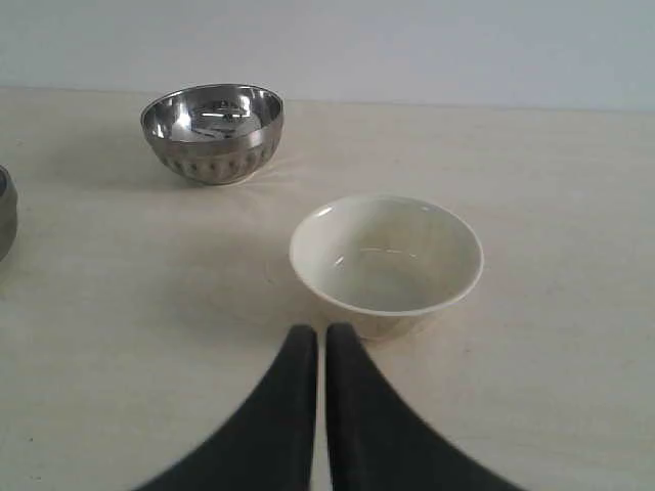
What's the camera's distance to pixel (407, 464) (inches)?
2.5 inches

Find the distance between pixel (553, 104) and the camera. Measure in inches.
24.9 inches

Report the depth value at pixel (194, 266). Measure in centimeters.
40.6 centimeters

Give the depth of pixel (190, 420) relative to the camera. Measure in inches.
11.7 inches

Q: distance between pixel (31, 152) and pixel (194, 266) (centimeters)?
29.2 centimeters

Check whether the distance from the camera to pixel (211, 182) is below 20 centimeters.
no

